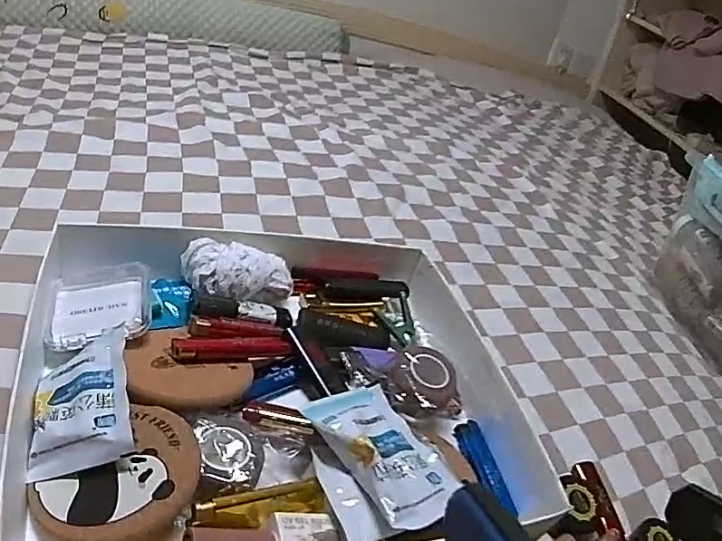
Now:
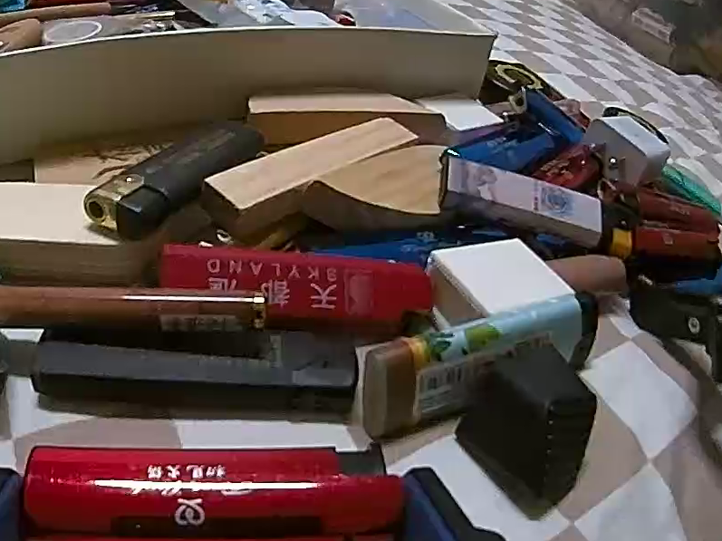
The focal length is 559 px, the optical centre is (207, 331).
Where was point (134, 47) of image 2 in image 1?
out of view
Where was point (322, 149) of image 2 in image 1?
out of view
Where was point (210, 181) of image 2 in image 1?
out of view
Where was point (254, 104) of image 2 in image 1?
out of view
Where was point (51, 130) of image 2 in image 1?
out of view
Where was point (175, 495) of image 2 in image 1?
out of view
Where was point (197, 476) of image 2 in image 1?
out of view
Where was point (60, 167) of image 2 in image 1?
out of view
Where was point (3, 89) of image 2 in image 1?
out of view
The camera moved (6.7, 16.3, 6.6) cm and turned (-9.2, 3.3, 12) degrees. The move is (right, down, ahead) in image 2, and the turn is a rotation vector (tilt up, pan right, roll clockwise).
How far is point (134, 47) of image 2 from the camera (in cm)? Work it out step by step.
Match in image 1: out of view, so can't triangulate
Estimated depth ≈ 18.6 cm
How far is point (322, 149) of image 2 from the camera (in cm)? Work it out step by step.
Match in image 1: out of view, so can't triangulate
Estimated depth ≈ 18.5 cm
